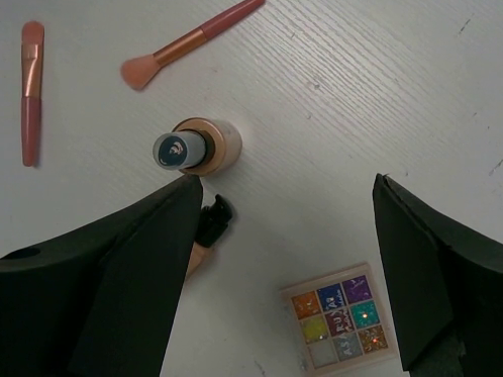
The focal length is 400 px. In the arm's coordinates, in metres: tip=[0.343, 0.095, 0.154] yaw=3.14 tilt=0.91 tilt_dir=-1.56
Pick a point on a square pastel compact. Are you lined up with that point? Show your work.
Square pastel compact: at (338, 318)
Spot straight below the gripper: (298, 167)
Error right in the picture ≈ 0.030 m
Error up in the picture ≈ -0.111 m
Picture right, in the arm's axes = (cos(yaw), sin(yaw)) = (cos(3.14), sin(3.14)) = (-1.000, 0.002)
Picture up, in the arm's axes = (-sin(yaw), cos(yaw)) = (-0.002, -1.000)
Move = error right × picture right + error up × picture up = 0.030 × (-1.000, 0.002) + (-0.111) × (-0.002, -1.000) = (-0.030, 0.111) m
Target = tip + move = (0.343, 0.095) + (-0.030, 0.111) = (0.313, 0.206) m
Distance to move = √((-0.030)² + 0.111²) = 0.115 m
Lined up (within 0.02 m)? 0.115 ≥ 0.02, so no
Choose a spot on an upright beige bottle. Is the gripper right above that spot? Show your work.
Upright beige bottle: at (197, 147)
Spot straight below the gripper: (298, 167)
Error right in the picture ≈ -0.051 m
Error up in the picture ≈ 0.014 m
Picture right, in the arm's axes = (cos(yaw), sin(yaw)) = (cos(3.14), sin(3.14)) = (-1.000, 0.002)
Picture up, in the arm's axes = (-sin(yaw), cos(yaw)) = (-0.002, -1.000)
Move = error right × picture right + error up × picture up = -0.051 × (-1.000, 0.002) + 0.014 × (-0.002, -1.000) = (0.051, -0.014) m
Target = tip + move = (0.343, 0.095) + (0.051, -0.014) = (0.394, 0.081) m
Distance to move = √(0.051² + (-0.014)²) = 0.053 m
Lined up (within 0.02 m)? 0.053 ≥ 0.02, so no
